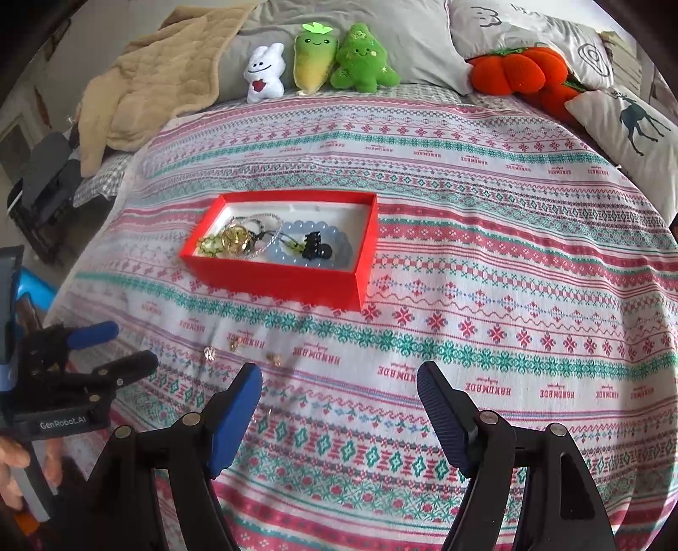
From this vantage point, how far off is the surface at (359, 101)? 0.367 m
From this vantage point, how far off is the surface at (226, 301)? 0.245 m
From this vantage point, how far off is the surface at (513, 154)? 0.285 m
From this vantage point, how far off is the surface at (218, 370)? 0.207 m
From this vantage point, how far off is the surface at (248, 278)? 0.221 m
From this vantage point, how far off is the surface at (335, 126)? 0.353 m
